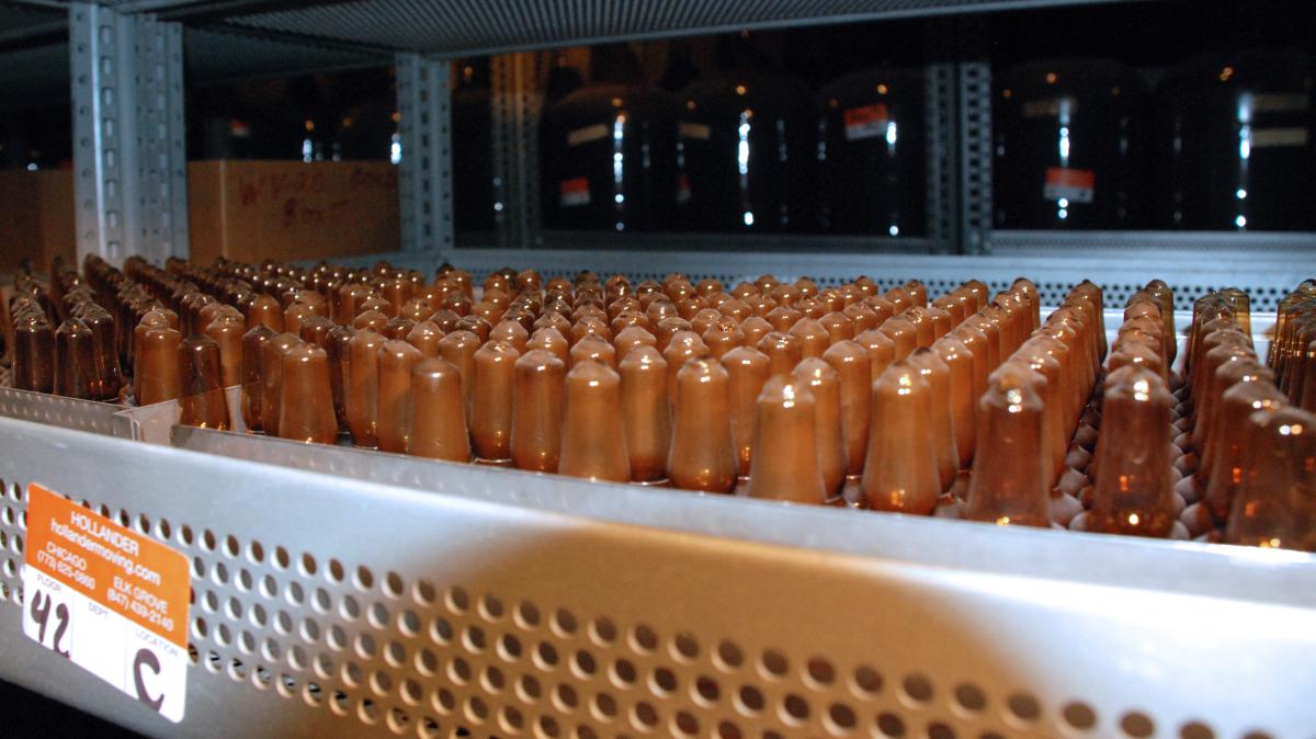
Q1. hey which is further back, the spot at pixel column 707, row 436 or the slotted metal post near column 975, row 139
A1. The slotted metal post near column 975, row 139

Q2. what depth is the cardboard box near column 292, row 211 at
A2. Approximately 2.85 metres

Q3. Looking at this photo, what's the depth of the spot at pixel column 1213, row 83?
A3. Approximately 2.87 metres

Q4. Estimate the camera's range to the spot at pixel column 408, row 612.
A4. Approximately 1.54 metres

